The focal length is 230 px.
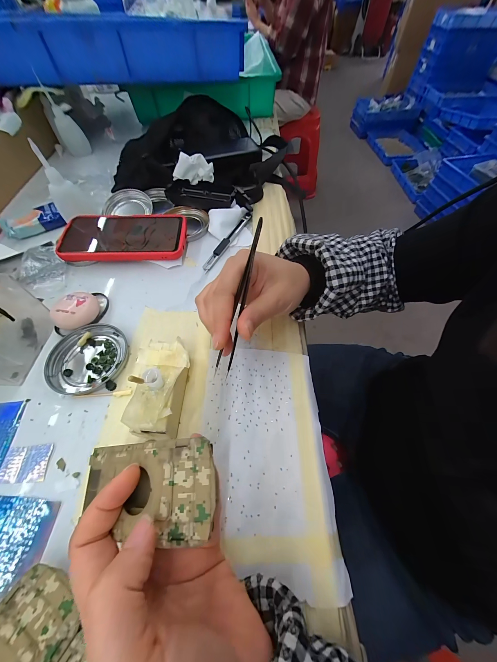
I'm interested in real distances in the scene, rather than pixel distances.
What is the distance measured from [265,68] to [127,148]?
57.2cm

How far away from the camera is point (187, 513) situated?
0.12 meters

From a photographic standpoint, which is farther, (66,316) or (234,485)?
(66,316)

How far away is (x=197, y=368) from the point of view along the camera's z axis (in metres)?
0.24

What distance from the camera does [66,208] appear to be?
0.34 metres

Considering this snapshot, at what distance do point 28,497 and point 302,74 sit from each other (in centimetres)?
187.3

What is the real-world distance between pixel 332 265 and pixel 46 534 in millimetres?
321

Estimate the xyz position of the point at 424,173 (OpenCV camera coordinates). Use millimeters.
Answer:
(1411, -1265, 1842)

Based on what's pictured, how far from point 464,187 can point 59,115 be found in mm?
2010

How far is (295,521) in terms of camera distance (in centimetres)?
17.7

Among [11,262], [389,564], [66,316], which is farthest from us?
[11,262]

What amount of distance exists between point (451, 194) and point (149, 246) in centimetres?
197.7

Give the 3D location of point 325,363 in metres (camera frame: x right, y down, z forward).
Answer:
(0.150, 0.063, 0.451)

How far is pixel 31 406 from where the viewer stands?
223 mm

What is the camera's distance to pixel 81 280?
308 mm

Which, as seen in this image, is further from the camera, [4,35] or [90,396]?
[4,35]

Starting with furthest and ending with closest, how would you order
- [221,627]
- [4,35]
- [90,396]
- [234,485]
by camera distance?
[4,35]
[90,396]
[234,485]
[221,627]

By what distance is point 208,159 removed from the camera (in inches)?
15.54

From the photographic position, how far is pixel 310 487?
18.9 cm

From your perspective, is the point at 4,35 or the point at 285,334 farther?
the point at 4,35

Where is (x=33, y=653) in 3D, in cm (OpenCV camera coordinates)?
(-12.1, 18.1, 13.0)

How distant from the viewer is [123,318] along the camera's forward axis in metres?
0.28

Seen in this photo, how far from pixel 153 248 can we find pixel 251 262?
0.19m
